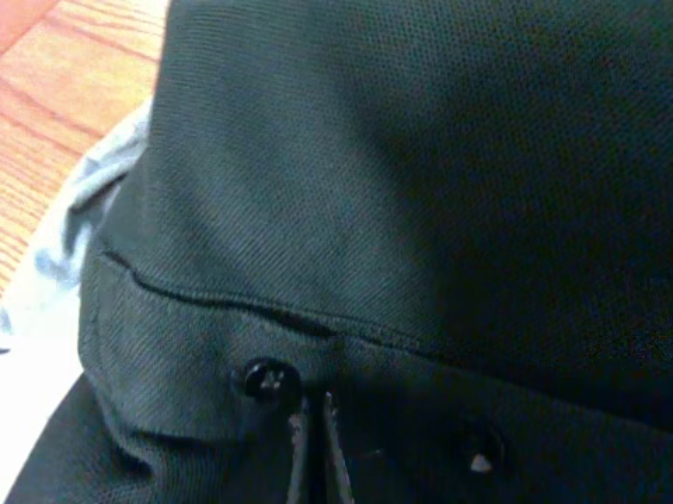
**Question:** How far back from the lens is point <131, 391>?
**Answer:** 0.085 m

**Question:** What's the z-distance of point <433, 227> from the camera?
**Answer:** 0.080 m

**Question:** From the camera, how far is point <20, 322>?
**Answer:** 0.189 m

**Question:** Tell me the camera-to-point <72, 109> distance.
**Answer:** 0.275 m

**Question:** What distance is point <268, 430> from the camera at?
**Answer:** 0.075 m

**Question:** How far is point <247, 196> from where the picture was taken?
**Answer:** 0.087 m

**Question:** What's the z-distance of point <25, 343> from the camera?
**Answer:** 0.186 m

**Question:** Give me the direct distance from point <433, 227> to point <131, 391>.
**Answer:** 0.064 m

